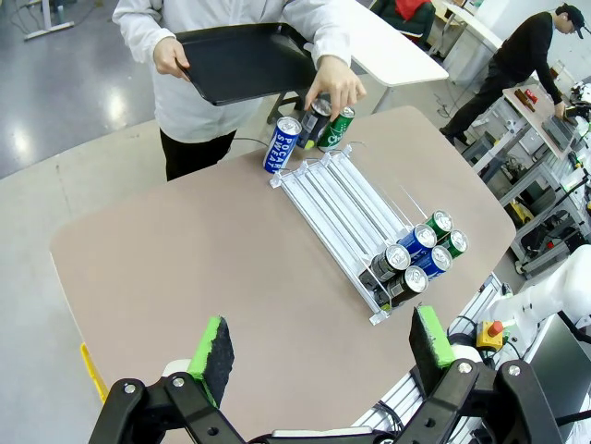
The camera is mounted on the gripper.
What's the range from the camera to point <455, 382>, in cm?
9.1 cm from the camera.
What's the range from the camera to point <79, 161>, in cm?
Somewhere near 159.1 cm.
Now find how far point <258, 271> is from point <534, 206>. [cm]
My estimate is 264.8 cm.
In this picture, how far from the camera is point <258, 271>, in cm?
About 63.0 cm.
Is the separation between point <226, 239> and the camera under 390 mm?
No.
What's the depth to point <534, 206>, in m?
Somewhere near 2.306 m.
